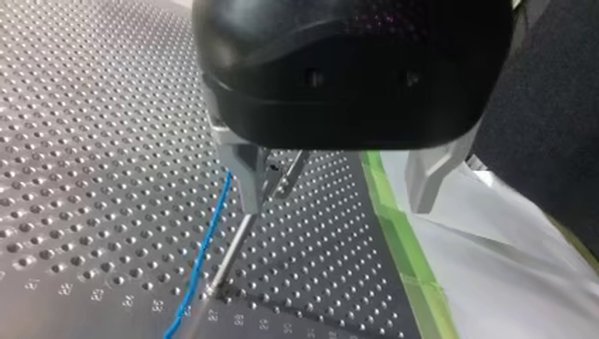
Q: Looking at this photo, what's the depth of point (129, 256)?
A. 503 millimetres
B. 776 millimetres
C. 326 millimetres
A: C
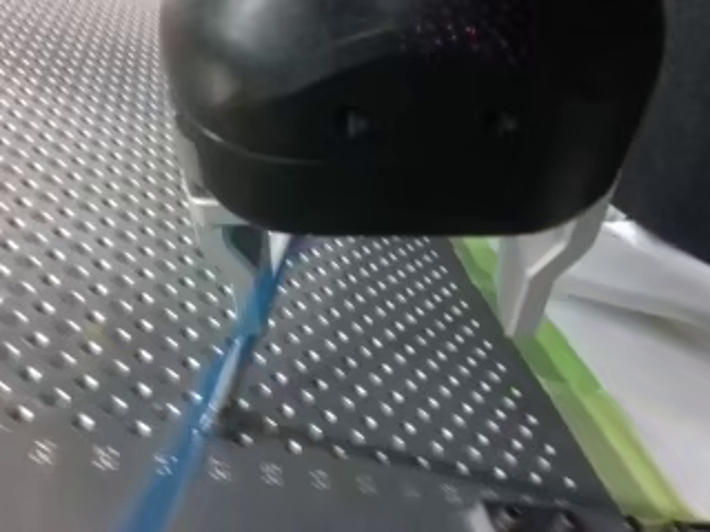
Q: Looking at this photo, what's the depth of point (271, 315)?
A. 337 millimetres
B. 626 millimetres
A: A
